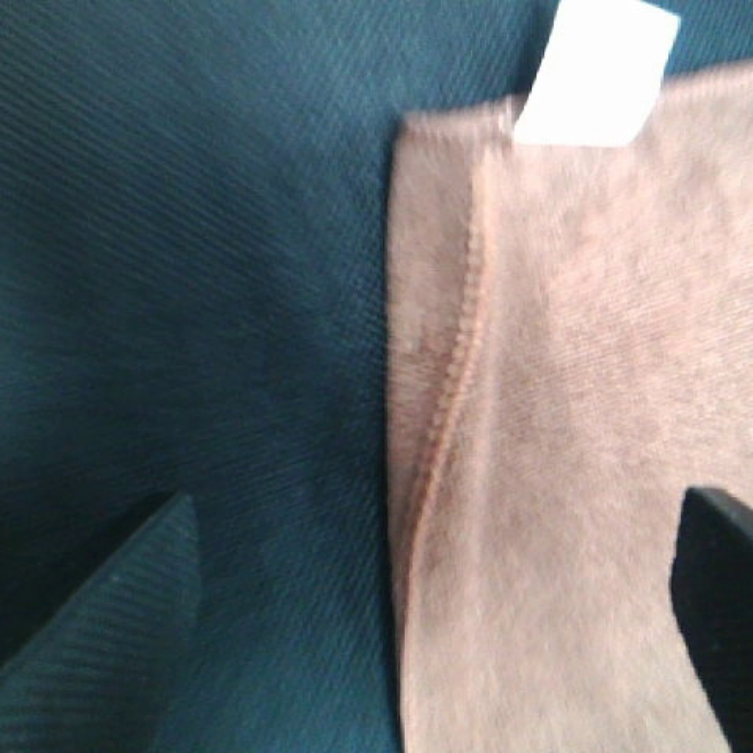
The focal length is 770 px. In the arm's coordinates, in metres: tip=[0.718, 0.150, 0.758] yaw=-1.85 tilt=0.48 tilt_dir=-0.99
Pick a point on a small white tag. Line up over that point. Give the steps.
Small white tag: pixel (593, 94)
Going straight down, the gripper lands at: (386, 507)
Gap right in the image ≈ 0.046 m
Gap up in the image ≈ 0.085 m
Image right, in the arm's axes = (cos(yaw), sin(yaw)) = (cos(-1.85), sin(-1.85)) = (-0.276, -0.961)
Image up, in the arm's axes = (-sin(yaw), cos(yaw)) = (0.961, -0.276)
Move = gap right * image right + gap up * image up = 0.046 * (-0.276, -0.961) + 0.085 * (0.961, -0.276) = (0.069, -0.068) m
New position = tip + move = (0.718, 0.150) + (0.069, -0.068) = (0.787, 0.082) m
Distance to move = sqrt(0.069^2 + (-0.068)^2) = 0.097 m
Already lined up (within 0.02 m)? 0.097 >= 0.02, so no
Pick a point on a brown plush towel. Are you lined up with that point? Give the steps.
Brown plush towel: pixel (695, 305)
Going straight down, the gripper lands at: (386, 507)
Gap right in the image ≈ 0.075 m
Gap up in the image ≈ 0.041 m
Image right, in the arm's axes = (cos(yaw), sin(yaw)) = (cos(-1.85), sin(-1.85)) = (-0.276, -0.961)
Image up, in the arm's axes = (-sin(yaw), cos(yaw)) = (0.961, -0.276)
Move = gap right * image right + gap up * image up = 0.075 * (-0.276, -0.961) + 0.041 * (0.961, -0.276) = (0.019, -0.083) m
New position = tip + move = (0.718, 0.150) + (0.019, -0.083) = (0.737, 0.067) m
Distance to move = sqrt(0.019^2 + (-0.083)^2) = 0.085 m
Lined up (within 0.02 m)? 0.085 >= 0.02, so no
